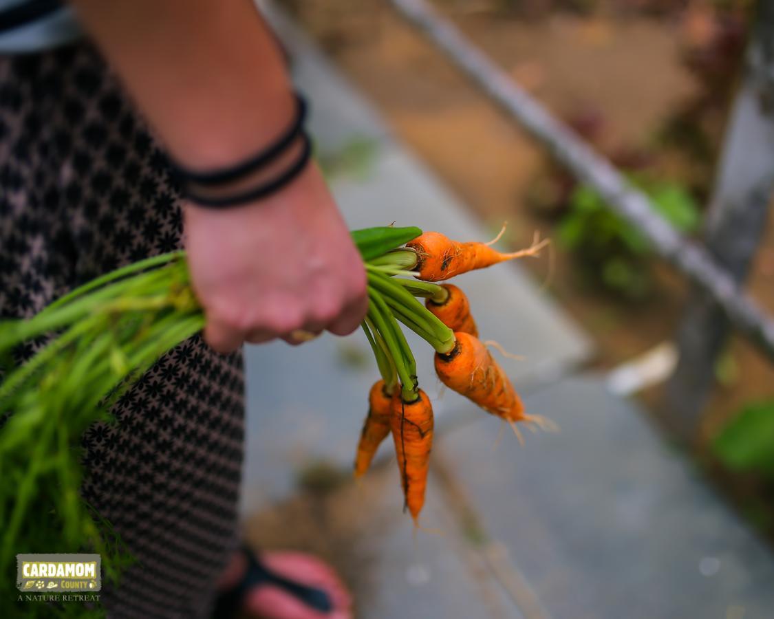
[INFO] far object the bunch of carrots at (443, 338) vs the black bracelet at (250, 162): The bunch of carrots.
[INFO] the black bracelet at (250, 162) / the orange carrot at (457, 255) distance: 18.8 cm.
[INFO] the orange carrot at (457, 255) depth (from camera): 62.1 cm.
